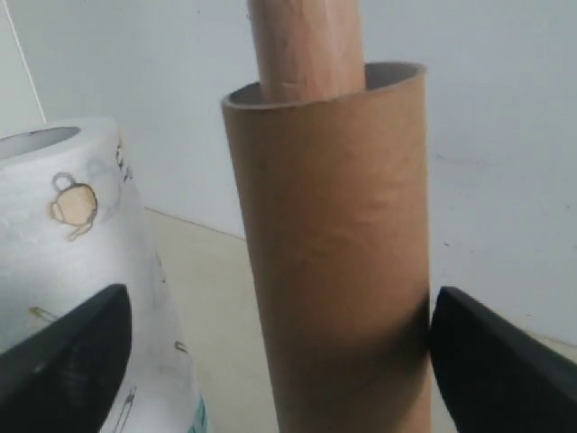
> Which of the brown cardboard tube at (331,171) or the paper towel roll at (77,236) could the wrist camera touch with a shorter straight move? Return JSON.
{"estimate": "the brown cardboard tube"}
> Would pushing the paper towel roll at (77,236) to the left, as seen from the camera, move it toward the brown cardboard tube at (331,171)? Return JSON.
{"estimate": "no"}
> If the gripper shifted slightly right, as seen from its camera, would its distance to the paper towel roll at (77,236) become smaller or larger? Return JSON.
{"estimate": "larger"}
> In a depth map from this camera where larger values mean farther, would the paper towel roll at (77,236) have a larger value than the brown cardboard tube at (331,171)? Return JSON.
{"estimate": "yes"}
